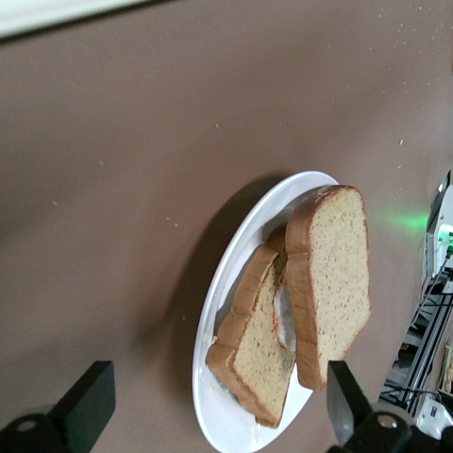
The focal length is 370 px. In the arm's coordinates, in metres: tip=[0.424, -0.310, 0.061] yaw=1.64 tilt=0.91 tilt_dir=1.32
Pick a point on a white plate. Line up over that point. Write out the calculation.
White plate: at (232, 429)
Where the gripper would land: (137, 320)
Gap right in the image ~ 0.049 m
Gap up in the image ~ -0.107 m
Image right, in the arm's axes = (cos(yaw), sin(yaw)) = (cos(1.64), sin(1.64)) = (-0.069, 0.998)
Image up, in the arm's axes = (-sin(yaw), cos(yaw)) = (-0.998, -0.069)
Move = gap right * image right + gap up * image up = 0.049 * (-0.069, 0.998) + (-0.107) * (-0.998, -0.069) = (0.103, 0.056) m
New position = tip + move = (0.424, -0.310) + (0.103, 0.056) = (0.527, -0.254) m
Length of the move = sqrt(0.103**2 + 0.056**2) = 0.117 m
Already lined up (within 0.02 m)? 0.117 >= 0.02, so no
